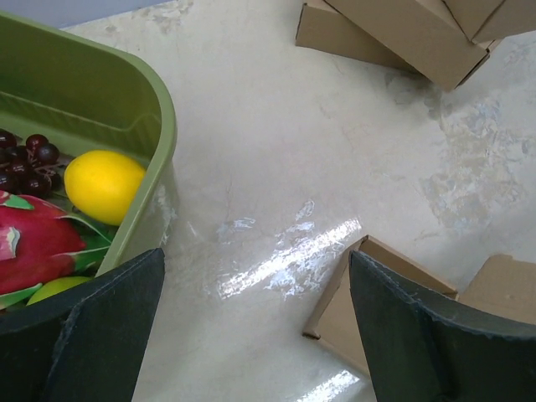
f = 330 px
the paper box at [420, 29] lateral position vs fingertips ... 17.8cm right
lateral gap to the lemon at [103, 179] ... 14.1cm left
